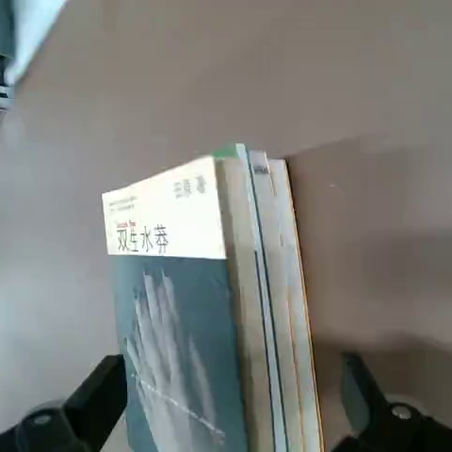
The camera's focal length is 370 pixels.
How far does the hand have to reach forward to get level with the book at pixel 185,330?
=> 5.9 cm
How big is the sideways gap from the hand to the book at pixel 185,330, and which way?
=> Left: 3.4 cm
